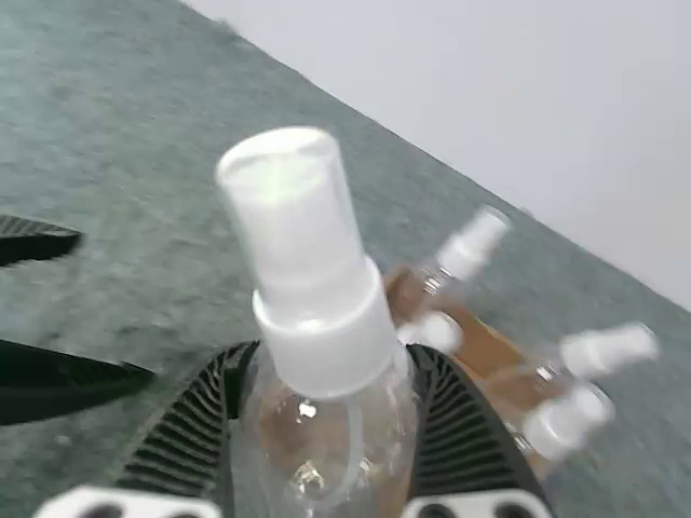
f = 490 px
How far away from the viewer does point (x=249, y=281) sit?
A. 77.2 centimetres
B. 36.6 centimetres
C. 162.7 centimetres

B.

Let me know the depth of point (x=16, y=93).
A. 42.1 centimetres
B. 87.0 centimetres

A.

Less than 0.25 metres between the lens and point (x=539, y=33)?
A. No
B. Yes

A.

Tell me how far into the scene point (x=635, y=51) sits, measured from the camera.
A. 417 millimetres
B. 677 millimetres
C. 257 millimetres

A.

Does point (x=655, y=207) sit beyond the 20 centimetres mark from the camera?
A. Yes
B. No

A.

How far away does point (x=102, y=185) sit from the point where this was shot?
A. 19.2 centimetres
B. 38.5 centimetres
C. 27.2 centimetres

B.

